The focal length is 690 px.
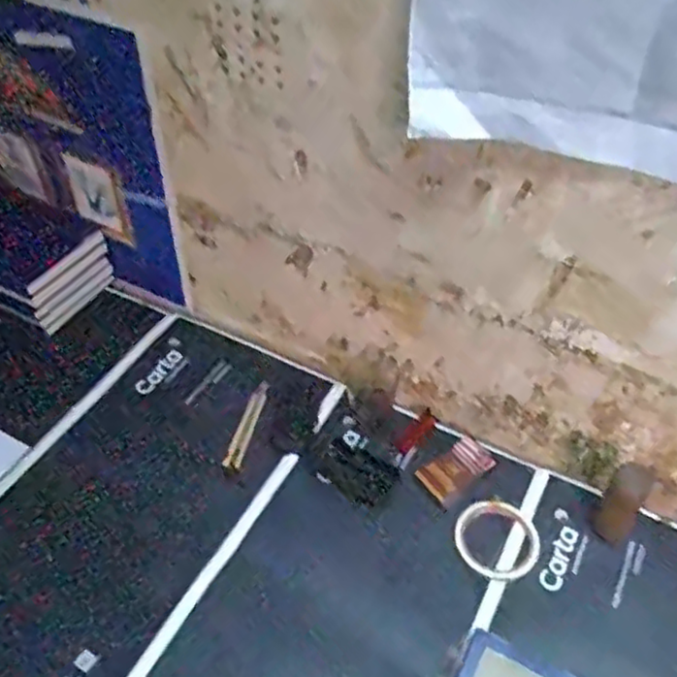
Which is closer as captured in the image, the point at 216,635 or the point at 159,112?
the point at 216,635

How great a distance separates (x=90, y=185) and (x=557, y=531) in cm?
78.7

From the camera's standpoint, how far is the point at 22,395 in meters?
1.16

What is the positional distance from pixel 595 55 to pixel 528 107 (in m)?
0.07

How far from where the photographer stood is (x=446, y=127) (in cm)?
62.6

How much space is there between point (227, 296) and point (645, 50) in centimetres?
64.5

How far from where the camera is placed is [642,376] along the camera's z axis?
750 mm

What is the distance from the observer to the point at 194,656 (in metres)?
0.72

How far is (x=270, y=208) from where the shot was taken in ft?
2.90

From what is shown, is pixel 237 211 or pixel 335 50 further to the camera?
pixel 237 211

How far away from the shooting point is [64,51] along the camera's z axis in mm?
806

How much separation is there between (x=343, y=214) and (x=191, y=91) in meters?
0.24

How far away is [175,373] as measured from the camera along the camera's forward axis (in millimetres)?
998

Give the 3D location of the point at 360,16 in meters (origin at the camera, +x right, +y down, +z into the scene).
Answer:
(0.022, -0.321, 0.687)

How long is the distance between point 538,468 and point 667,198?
0.40 metres

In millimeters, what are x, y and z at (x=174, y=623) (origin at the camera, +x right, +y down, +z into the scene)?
(-178, 308, 747)

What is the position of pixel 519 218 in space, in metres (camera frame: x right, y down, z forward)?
(0.184, -0.122, 0.704)

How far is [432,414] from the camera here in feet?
3.11

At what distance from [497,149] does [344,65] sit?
18.8cm

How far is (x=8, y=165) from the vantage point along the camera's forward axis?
829 millimetres

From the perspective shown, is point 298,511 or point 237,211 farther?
point 237,211

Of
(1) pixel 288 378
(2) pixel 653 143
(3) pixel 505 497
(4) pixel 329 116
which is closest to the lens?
(2) pixel 653 143

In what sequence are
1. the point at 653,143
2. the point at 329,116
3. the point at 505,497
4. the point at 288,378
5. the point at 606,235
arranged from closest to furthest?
the point at 653,143
the point at 606,235
the point at 329,116
the point at 505,497
the point at 288,378
